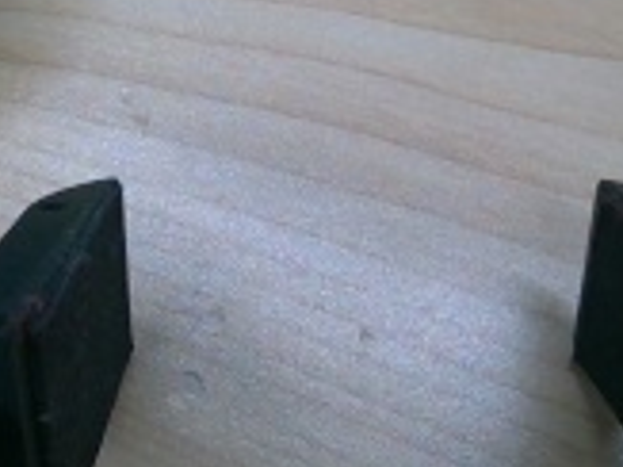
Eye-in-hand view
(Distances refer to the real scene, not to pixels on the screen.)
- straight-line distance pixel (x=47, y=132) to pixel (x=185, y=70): 2.4 cm.
